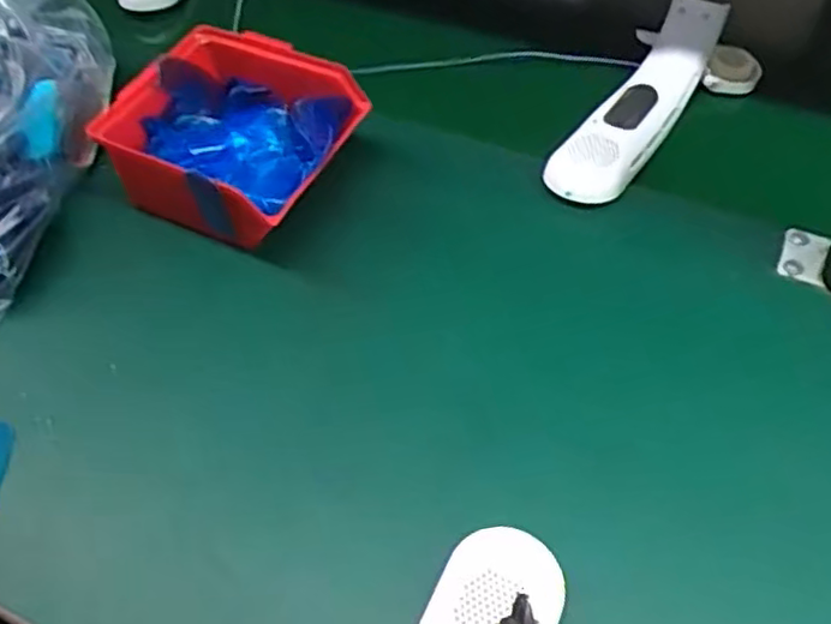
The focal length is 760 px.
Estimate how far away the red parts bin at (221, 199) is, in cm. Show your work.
Edge pixels: (290, 43), (149, 213)
True size ~ 14.5 cm
Size in pixels = sqrt((290 - 149)**2 + (213 - 43)**2) = 221 px
Distance = focal length * true size / size in pixels = 760 * 14.5 / 221 = 49.9 cm
